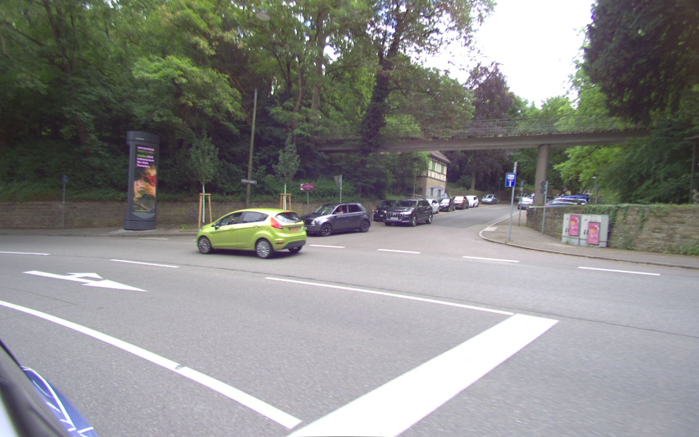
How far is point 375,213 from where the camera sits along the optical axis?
26.4 meters

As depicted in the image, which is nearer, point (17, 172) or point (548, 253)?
point (548, 253)

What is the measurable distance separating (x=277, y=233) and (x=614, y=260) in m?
9.66

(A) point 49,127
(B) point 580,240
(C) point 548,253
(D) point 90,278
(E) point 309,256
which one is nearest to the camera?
(D) point 90,278

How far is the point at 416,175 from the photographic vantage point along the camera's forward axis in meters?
41.9

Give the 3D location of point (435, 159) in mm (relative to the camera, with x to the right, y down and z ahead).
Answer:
(11458, -6988, 45371)

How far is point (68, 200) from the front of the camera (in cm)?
2068

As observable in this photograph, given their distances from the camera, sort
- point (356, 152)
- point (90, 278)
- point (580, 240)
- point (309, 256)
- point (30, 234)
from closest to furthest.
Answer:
point (90, 278)
point (309, 256)
point (580, 240)
point (30, 234)
point (356, 152)

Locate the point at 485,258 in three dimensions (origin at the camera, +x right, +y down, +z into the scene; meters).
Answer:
(4.06, 1.14, 10.46)

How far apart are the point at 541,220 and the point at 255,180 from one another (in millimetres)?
18334

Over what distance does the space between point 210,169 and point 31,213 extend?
11306 mm

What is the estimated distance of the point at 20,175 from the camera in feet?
72.7

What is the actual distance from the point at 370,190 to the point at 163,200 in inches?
727

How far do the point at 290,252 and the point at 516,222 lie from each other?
24725 millimetres

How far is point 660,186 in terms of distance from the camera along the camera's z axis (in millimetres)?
17695

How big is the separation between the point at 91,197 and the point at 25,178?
4714mm

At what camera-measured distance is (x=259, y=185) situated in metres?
24.6

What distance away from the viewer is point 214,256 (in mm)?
11311

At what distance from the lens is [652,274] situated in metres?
7.69

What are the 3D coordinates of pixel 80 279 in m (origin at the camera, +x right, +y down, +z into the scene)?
(-5.84, 1.34, 8.06)

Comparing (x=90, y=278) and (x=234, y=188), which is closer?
(x=90, y=278)

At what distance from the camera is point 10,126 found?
24.5 meters

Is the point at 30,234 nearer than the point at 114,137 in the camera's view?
Yes
